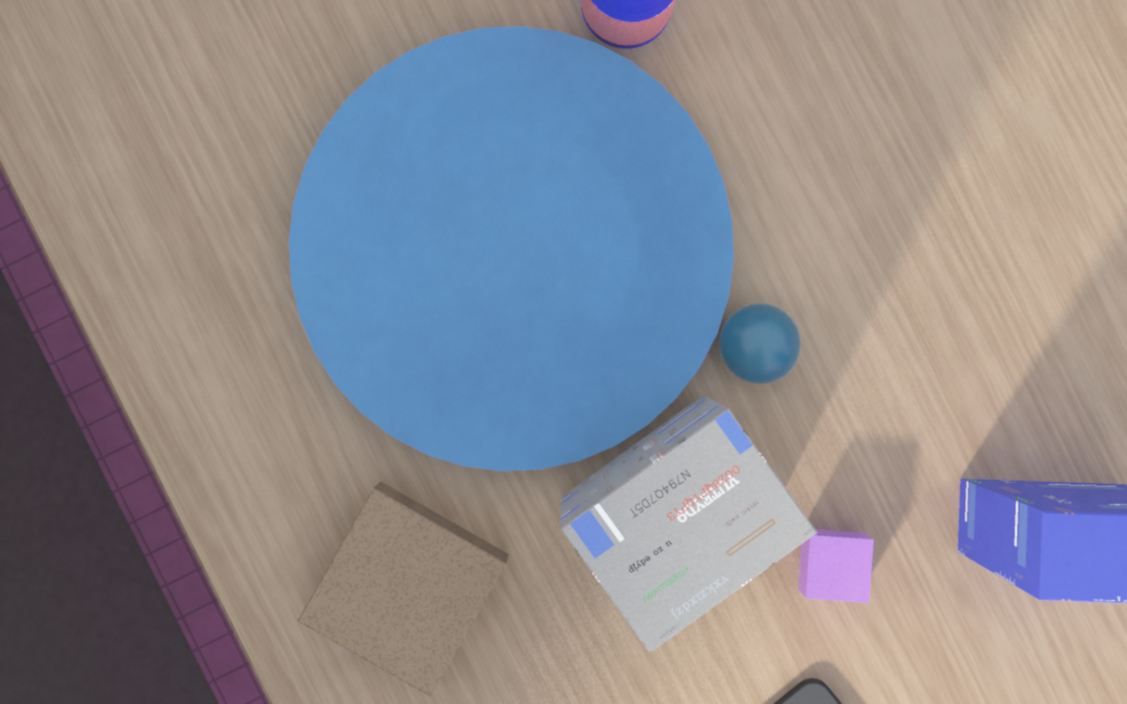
Q: Based on this photo, what's the distance between the plate @ [511, 248] and the box @ [681, 520] (cm)?
A: 22 cm
Q: distance from camera to the surface at [570, 134] (cm)?
A: 103 cm
Q: The box @ [681, 520] or the surface at [463, 531], farther from camera?
A: the surface at [463, 531]
Q: Can you tell how far the surface at [778, 461] is from the camera (cm)?
A: 104 cm
Q: For the log: distance between the surface at [570, 134] and the surface at [463, 531] (cm)?
A: 22 cm
Q: Quick sanity check: the ball @ [760, 343] more than 60 cm out from the camera? Write 1 for yes and 0 for no.
A: 1
Q: What's the distance to the surface at [489, 180] from the camera position (cm)?
A: 103 cm
Q: In this picture, how far from the camera is the block @ [836, 566] (cm)?
A: 101 cm
